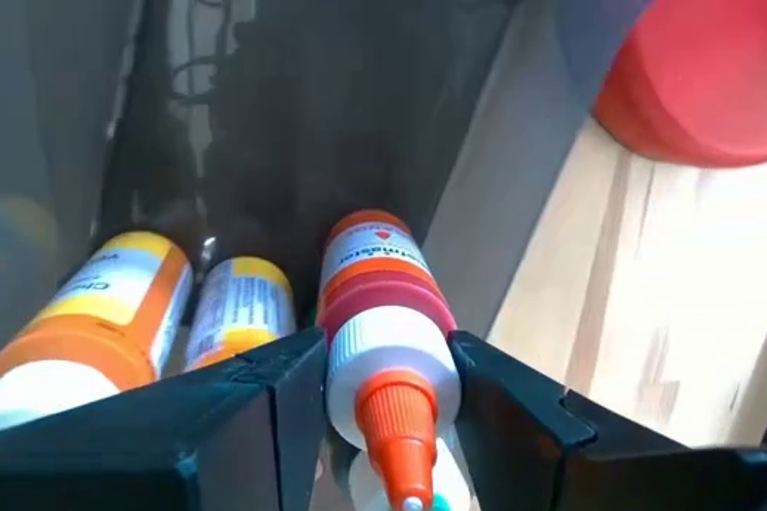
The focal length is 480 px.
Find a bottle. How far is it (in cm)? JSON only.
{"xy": [244, 318], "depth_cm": 15.2}
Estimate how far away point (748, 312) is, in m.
0.251
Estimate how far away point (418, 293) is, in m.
0.111
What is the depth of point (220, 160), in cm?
17.1
